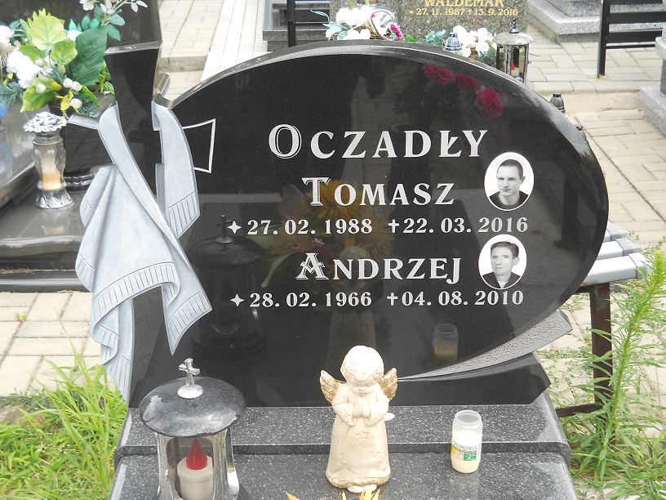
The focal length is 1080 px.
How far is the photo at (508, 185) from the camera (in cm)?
177.7
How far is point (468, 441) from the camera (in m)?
1.760
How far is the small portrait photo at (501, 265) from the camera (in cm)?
183.2
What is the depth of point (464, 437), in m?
1.760
